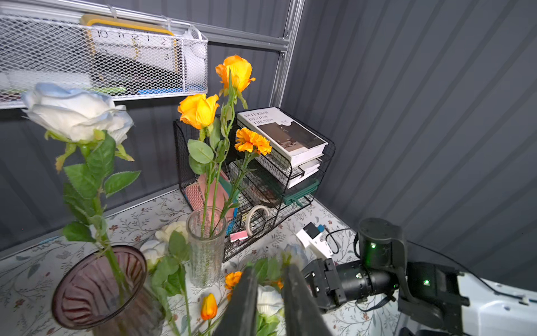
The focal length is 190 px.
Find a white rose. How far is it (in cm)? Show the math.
Pixel: (71, 112)
Endpoints: (71, 140), (81, 89)
Span in the image = sqrt((81 - 71)**2 + (140 - 89)**2) = 52 px
True span ~ 5.3 cm
Depth = focal length * true span / span in the image = 190 * 5.3 / 52 = 19.4 cm
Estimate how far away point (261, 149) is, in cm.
35.1
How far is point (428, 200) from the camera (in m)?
0.516
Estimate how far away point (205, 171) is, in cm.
37.1
